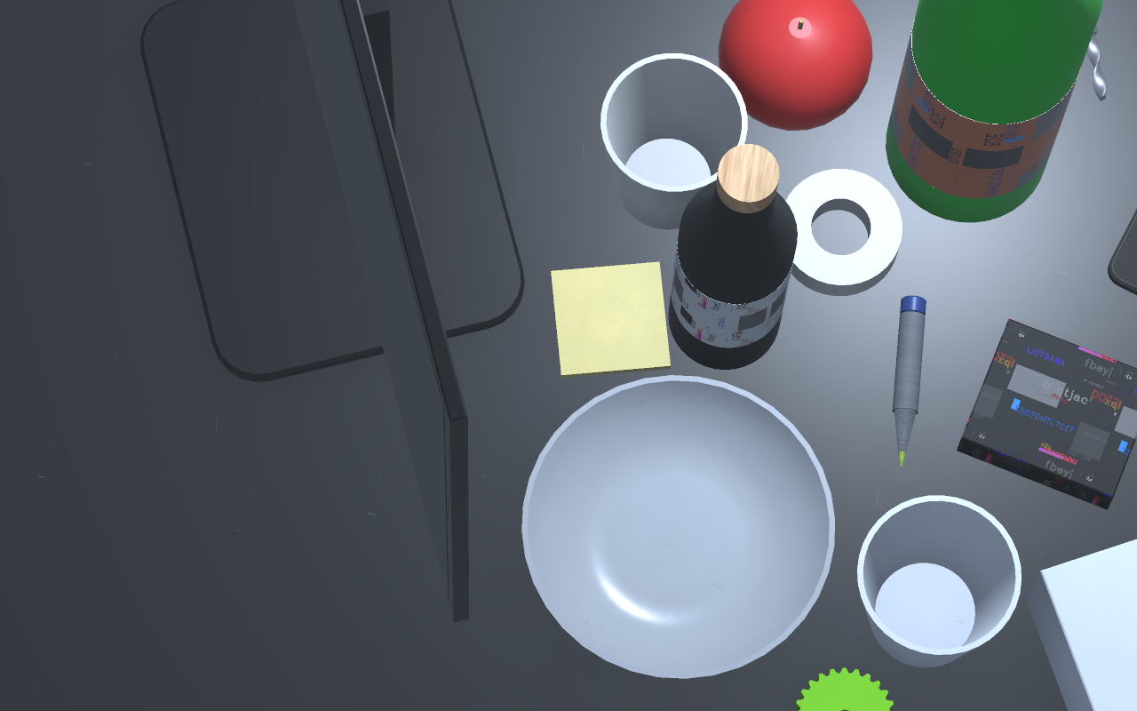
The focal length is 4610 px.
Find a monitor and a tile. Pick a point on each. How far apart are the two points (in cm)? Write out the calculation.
Monitor: at (298, 217), depth ≈ 246.5 cm
Tile: at (610, 320), depth ≈ 245.7 cm
Offset in the image plane ≈ 17.6 cm
Depth offset = 246.5 - 245.7 = 0.8 cm
Distance = √(offset in the image plane² + depth offset²) = √(17.6² + 0.8²) = 17.6 cm
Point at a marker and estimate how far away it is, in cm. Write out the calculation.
Location: (908, 369)
Edges: (900, 466), (914, 296)
Span in the image = √((914 - 900)² + (466 - 296)²) = 171 px
Physical span ≈ 9.2 cm
Depth = focal length × physical span / span in the image = 4610 × 9.2 / 171 = 248.0 cm
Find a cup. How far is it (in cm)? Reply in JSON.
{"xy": [937, 579], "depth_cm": 242.0}
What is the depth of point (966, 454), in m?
2.443
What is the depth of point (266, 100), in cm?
248.4
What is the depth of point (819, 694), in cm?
239.3
